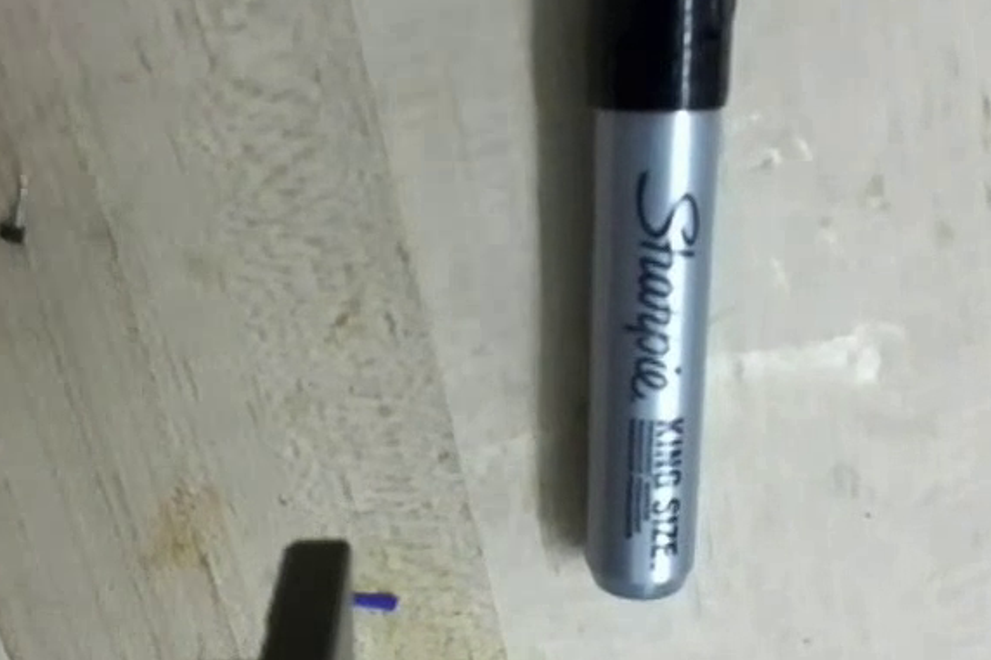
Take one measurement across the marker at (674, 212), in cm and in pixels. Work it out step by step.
Actual span ~ 2.0 cm
Endpoints: (595, 211), (717, 214)
Span in the image = sqrt((717 - 595)**2 + (214 - 211)**2) = 122 px
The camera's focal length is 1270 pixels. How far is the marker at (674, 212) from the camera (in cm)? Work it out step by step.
Distance from the camera = focal length * actual span / span in the image = 1270 * 2.0 / 122 = 20.8 cm
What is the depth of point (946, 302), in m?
0.247
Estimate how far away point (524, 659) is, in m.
0.260
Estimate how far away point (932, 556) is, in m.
0.266
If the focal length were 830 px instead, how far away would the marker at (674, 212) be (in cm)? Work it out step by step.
Distance from the camera = focal length * actual span / span in the image = 830 * 2.0 / 122 = 13.6 cm
